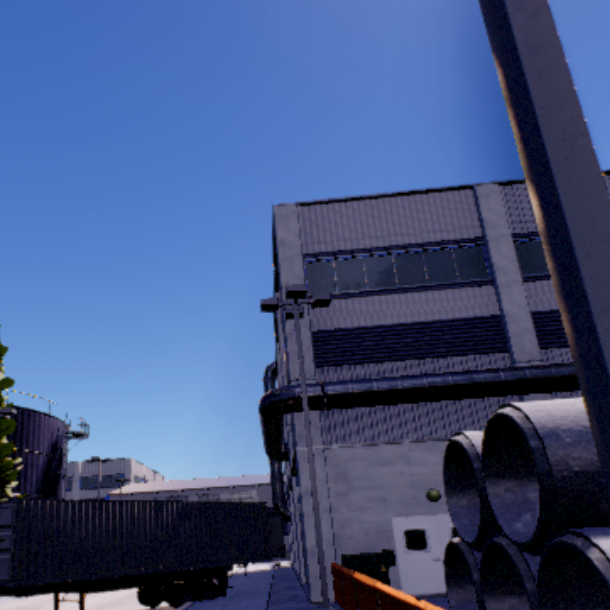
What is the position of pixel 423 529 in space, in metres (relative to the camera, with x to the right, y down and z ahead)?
(3.92, 7.70, 18.19)

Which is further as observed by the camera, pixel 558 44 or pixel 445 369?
pixel 445 369

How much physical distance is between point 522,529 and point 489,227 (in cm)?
1638

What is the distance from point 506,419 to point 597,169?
678 cm

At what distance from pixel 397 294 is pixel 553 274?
19562 millimetres

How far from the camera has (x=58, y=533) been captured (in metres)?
14.8

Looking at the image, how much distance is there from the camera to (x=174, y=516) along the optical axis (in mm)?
18341

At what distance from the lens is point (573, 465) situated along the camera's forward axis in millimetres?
6939

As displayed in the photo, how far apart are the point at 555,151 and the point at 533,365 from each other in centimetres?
1850

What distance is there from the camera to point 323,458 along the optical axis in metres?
18.7

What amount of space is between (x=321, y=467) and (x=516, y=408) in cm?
1178

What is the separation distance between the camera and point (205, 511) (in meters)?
19.5

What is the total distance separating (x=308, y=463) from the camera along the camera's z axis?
18.6m

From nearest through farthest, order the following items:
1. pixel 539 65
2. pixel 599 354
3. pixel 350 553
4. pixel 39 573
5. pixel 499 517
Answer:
pixel 599 354 < pixel 539 65 < pixel 499 517 < pixel 39 573 < pixel 350 553

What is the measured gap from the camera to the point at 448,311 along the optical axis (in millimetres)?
21444

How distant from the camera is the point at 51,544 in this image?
14.5 meters

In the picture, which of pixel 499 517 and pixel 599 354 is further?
pixel 499 517

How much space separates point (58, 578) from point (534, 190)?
1678 cm

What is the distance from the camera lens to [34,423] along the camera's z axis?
36344 millimetres

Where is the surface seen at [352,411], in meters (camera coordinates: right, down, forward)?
(1.61, 3.97, 19.64)

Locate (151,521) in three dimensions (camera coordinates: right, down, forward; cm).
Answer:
(-536, 759, 1748)

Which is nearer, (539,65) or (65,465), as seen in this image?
(539,65)

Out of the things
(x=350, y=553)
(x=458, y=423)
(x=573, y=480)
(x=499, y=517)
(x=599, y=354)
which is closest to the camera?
(x=599, y=354)
